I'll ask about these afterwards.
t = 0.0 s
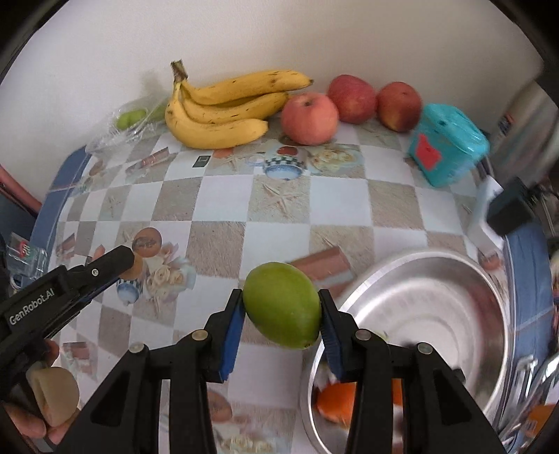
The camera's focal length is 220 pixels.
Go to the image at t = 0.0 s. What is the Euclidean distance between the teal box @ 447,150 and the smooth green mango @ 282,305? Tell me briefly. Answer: Estimated: 23.9 centimetres.
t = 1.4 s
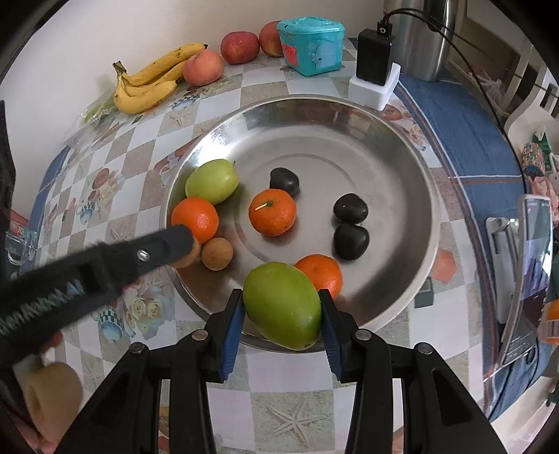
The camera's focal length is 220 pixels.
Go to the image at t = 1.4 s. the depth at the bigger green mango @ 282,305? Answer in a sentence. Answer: It's about 9.1 centimetres away.
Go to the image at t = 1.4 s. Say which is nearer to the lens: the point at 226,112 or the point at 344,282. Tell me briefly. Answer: Going with the point at 344,282.
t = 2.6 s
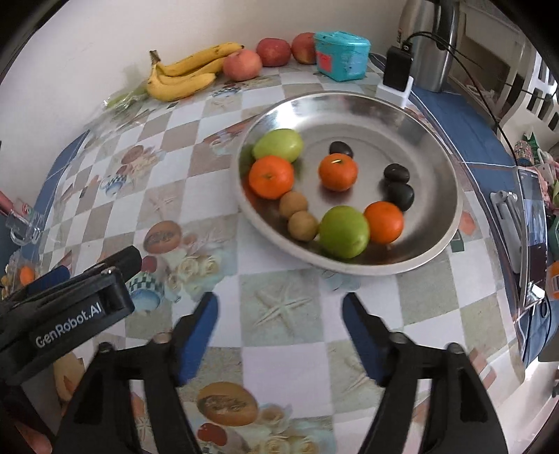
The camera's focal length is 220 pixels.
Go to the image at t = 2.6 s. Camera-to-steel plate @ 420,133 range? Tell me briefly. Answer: Depth: 19.3 centimetres.
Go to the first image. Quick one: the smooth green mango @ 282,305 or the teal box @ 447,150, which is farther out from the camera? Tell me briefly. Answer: Farther: the teal box
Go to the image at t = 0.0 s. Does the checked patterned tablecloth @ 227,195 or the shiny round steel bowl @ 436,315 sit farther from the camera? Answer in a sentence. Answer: The checked patterned tablecloth is further away.
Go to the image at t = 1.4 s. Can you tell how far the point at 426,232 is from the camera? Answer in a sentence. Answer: That's 13.2 centimetres.
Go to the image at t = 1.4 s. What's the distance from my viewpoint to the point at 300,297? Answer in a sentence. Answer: That's 9.3 centimetres.
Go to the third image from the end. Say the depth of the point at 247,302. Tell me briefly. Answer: Depth: 10.0 centimetres.
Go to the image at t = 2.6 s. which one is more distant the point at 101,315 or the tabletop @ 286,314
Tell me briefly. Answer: The tabletop @ 286,314, I'd say.
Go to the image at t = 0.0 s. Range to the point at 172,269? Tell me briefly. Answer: Approximately 21.9 centimetres.
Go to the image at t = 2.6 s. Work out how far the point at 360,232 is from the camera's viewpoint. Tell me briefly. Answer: 14.0 centimetres or so.
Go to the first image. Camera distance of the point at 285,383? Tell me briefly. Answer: 16.6 centimetres.
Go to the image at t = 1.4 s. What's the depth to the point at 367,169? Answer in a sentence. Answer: That's 18.6 centimetres.
